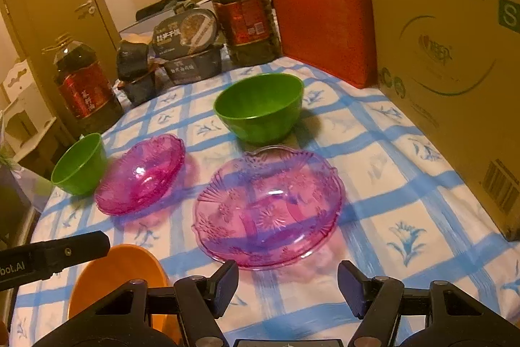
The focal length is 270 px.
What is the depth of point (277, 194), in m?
0.367
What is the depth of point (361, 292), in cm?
9.3
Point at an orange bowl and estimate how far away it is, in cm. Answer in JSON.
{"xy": [127, 263], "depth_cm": 26.9}
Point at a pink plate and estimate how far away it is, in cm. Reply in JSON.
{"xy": [271, 204], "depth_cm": 35.9}
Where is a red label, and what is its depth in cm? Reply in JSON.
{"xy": [87, 90], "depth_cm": 55.4}
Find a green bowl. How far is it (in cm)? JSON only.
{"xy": [263, 95], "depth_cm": 47.0}
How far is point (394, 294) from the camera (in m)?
0.081
